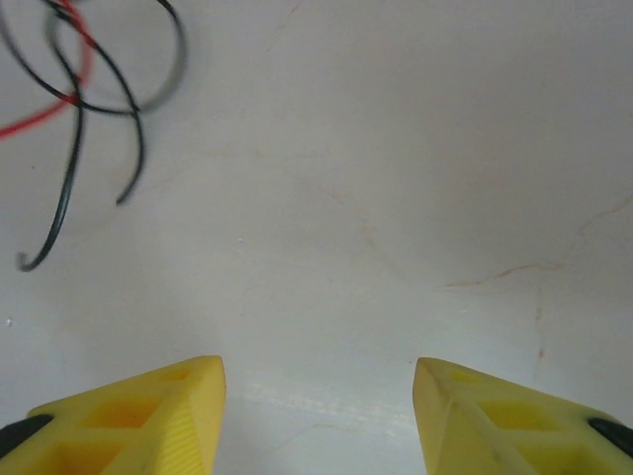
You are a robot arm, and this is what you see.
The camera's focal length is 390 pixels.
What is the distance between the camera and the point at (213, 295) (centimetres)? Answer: About 19.8 centimetres
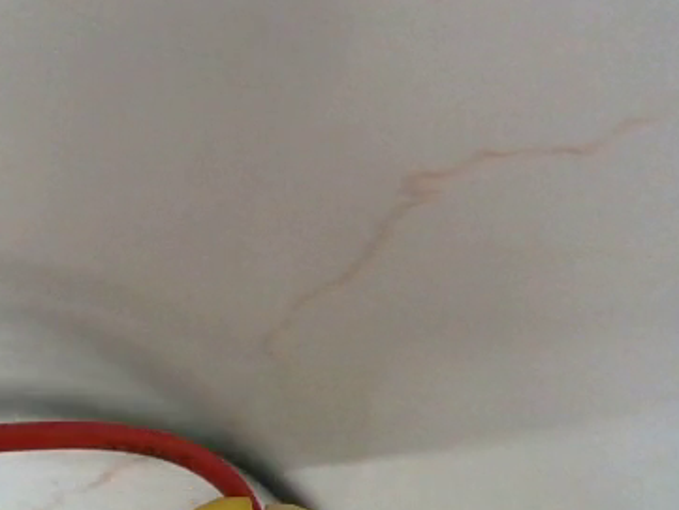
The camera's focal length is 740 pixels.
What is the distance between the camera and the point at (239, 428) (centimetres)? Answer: About 10.2 centimetres
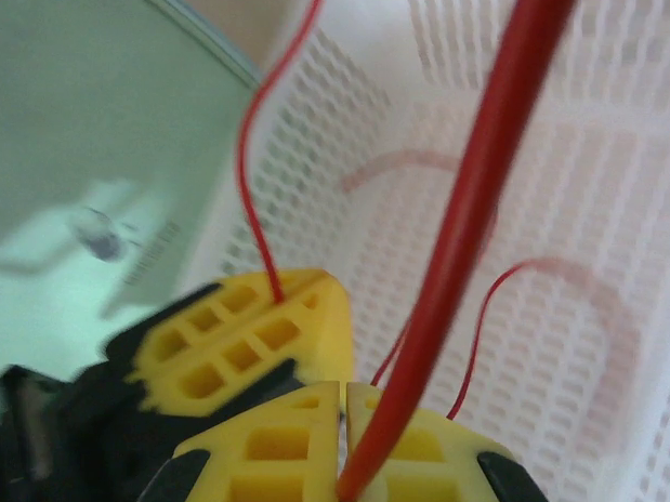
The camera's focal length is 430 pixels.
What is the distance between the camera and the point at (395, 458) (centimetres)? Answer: About 7.0 centimetres
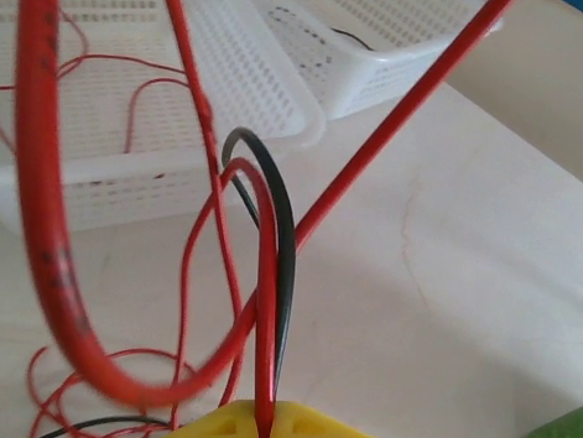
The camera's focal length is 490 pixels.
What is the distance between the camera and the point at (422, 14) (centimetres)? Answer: About 64.0 centimetres
